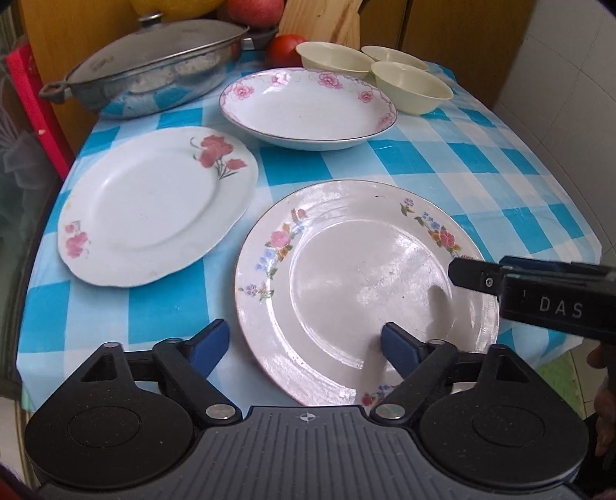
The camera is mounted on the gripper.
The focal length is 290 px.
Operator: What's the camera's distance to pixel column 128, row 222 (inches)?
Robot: 7.5 inches
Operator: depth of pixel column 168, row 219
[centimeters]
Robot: 19.4 centimeters
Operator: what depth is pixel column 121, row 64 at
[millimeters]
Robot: 207 millimeters
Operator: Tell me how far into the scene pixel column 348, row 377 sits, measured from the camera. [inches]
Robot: 5.8 inches
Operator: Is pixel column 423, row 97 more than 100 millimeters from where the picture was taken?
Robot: yes
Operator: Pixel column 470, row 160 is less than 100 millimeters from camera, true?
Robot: no
